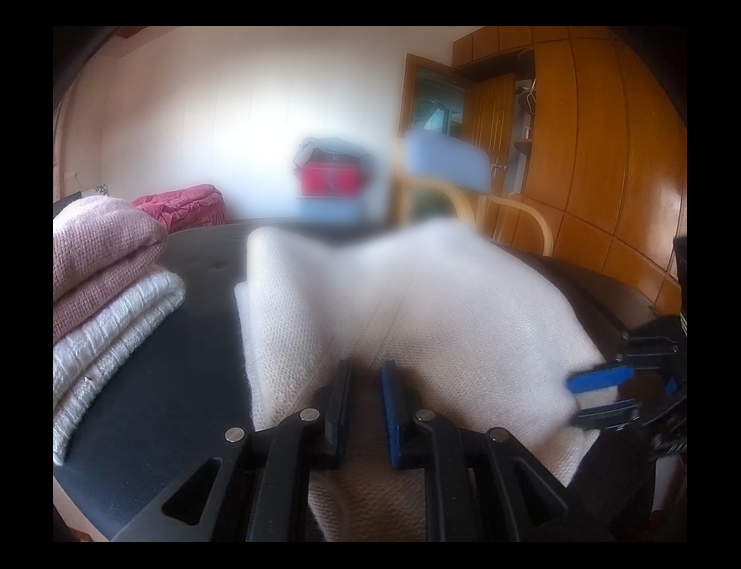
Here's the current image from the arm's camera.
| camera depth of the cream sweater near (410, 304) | 16 cm |
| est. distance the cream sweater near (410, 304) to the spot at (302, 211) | 205 cm |
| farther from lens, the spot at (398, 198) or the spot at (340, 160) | The spot at (398, 198) |
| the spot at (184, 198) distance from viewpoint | 103 cm |
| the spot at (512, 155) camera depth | 164 cm |
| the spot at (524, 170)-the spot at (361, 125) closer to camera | The spot at (524, 170) |
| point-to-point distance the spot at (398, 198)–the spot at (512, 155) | 130 cm |
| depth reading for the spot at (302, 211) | 196 cm |
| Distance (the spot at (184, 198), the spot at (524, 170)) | 257 cm |
